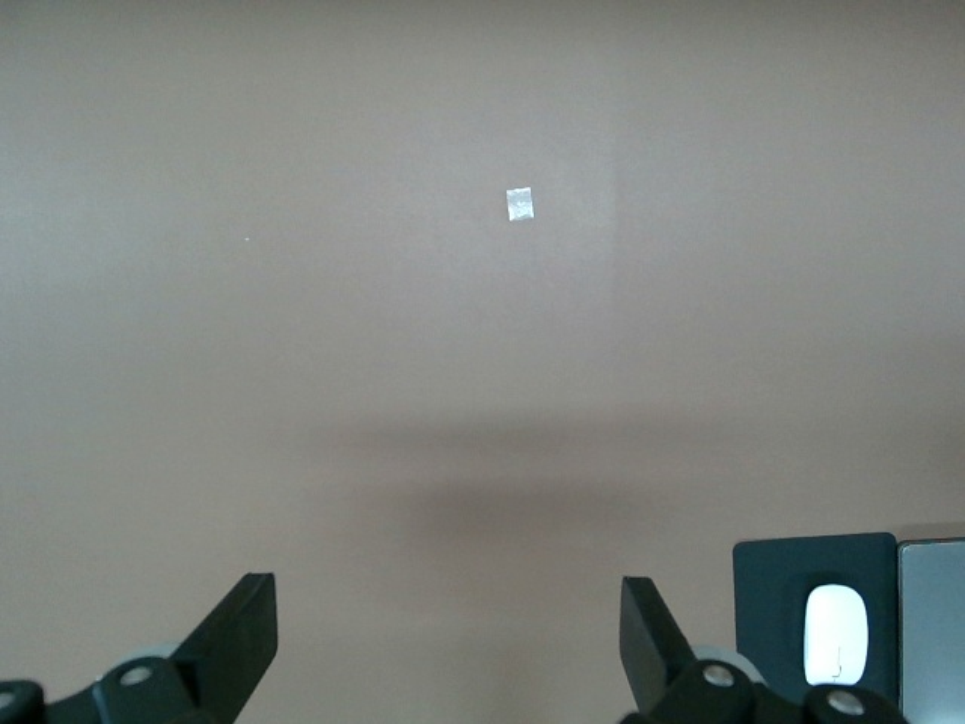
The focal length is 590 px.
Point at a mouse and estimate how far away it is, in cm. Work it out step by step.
Position in the image: (834, 634)
Endpoints: (804, 634), (867, 634)
Span in pixels = 867 - 804 = 63 px
True span ≈ 6.0 cm
Depth = focal length · true span / span in pixels = 590 · 6.0 / 63 = 56.2 cm
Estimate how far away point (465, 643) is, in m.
0.629
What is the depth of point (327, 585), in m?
0.632
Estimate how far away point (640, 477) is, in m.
0.593
